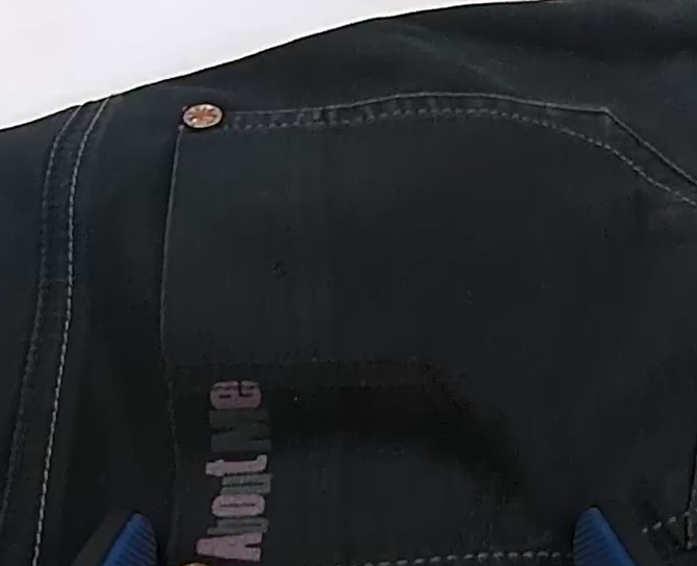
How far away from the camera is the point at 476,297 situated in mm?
128

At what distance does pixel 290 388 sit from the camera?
12.1cm

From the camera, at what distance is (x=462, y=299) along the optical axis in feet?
0.42

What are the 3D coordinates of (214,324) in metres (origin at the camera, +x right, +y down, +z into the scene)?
(-0.027, 0.008, 0.127)

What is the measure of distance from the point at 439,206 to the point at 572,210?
0.03 metres

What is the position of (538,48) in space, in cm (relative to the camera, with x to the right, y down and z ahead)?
(5.4, -6.8, 17.1)

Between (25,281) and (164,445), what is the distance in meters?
0.06

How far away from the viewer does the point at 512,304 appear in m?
0.13

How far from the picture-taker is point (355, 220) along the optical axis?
0.14 m

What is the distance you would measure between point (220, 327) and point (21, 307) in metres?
0.05

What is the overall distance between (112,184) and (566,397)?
11.4cm

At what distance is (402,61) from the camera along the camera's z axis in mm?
164

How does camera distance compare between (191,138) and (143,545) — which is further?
(191,138)

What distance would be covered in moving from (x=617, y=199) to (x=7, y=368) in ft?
0.46

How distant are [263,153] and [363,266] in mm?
40

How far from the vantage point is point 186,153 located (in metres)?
0.15

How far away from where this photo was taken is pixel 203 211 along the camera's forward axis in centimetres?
14.1

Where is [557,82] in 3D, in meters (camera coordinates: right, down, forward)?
(0.055, -0.054, 0.161)

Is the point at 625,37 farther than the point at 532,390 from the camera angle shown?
Yes

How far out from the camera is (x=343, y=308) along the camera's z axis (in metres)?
0.13
